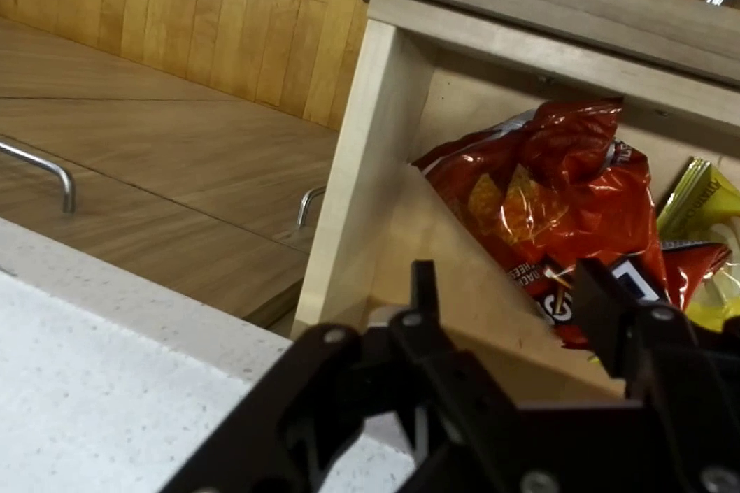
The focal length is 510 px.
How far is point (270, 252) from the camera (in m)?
0.382
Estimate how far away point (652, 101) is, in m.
0.187
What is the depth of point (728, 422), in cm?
8.3
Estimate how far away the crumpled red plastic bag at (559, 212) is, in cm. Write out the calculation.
Real span ≈ 8.3 cm
Endpoints: (490, 255), (646, 159)
Apparent span = √((646 − 490)² + (255 − 159)²) = 183 px
Distance from the camera = focal length × real span ÷ apparent span = 510 × 8.3 ÷ 183 = 23.1 cm
